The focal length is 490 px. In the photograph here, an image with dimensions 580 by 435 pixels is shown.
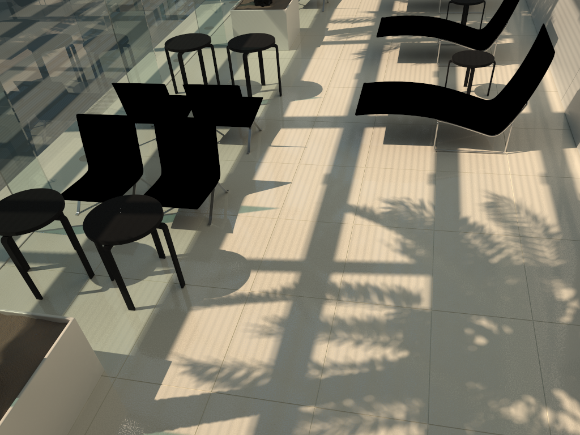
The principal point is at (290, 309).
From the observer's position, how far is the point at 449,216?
17.0 ft

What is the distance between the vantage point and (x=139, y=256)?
200 inches

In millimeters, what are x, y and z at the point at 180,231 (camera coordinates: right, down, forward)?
(-1175, -841, 5323)

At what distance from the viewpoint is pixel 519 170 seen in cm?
568

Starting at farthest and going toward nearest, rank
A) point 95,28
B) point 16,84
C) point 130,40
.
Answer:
point 130,40 → point 95,28 → point 16,84

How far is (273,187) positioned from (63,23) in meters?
3.00

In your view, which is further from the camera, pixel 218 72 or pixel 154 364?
pixel 218 72

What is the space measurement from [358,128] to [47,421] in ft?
17.1

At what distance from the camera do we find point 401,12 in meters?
9.82

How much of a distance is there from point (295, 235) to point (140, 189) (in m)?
2.16

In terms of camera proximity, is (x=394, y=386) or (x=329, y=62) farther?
(x=329, y=62)

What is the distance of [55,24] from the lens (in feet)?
18.0

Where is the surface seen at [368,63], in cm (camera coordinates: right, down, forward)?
(129, -404, 813)

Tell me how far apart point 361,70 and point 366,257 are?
4611 mm

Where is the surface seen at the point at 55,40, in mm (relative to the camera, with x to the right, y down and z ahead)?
(-2620, -3001, 5512)

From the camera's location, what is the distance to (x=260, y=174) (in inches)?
236

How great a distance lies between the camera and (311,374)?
3.90 metres

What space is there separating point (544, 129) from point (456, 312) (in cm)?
354

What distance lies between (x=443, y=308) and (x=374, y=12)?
26.9 feet

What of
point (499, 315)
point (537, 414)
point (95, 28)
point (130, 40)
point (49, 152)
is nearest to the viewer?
point (537, 414)

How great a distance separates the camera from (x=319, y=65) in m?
8.21

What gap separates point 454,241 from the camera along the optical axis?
4.89 metres

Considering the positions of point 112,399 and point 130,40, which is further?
point 130,40
